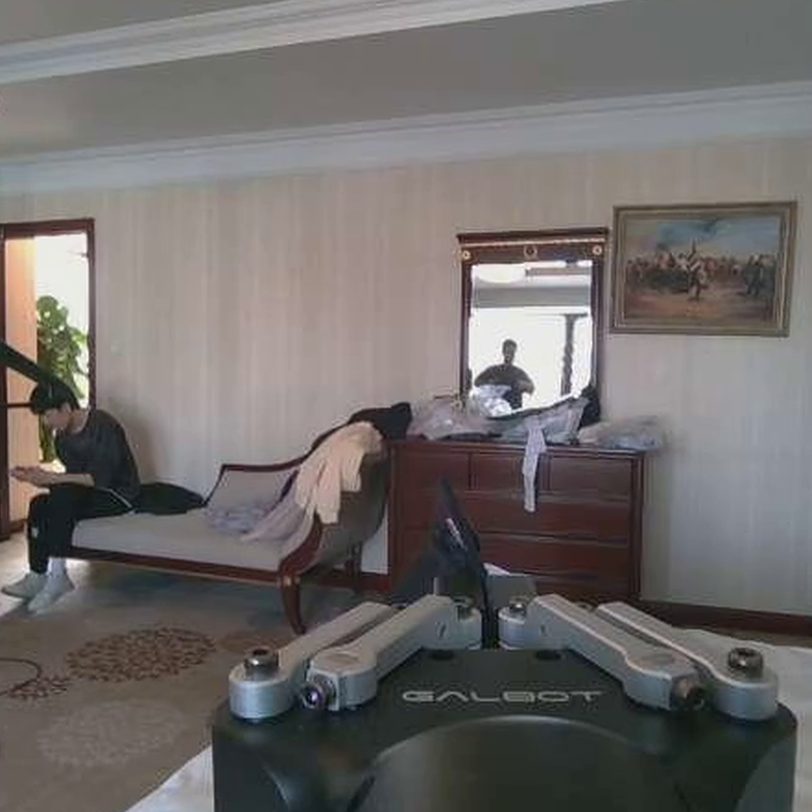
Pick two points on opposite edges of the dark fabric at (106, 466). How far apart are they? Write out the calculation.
Actual span ≈ 47.2 cm
Edges: (81, 430), (131, 501)
Apparent span = √((131 - 81)² + (501 - 430)²) = 87 px
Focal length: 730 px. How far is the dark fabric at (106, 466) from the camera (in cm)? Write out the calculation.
Depth = focal length · actual span / apparent span = 730 · 47.2 / 87 = 396.0 cm
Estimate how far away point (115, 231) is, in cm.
445.2
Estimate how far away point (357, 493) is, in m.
3.341
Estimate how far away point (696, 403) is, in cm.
347.7
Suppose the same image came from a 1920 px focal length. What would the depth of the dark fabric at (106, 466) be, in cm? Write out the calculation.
Depth = focal length · actual span / apparent span = 1920 · 47.2 / 87 = 1041.7 cm
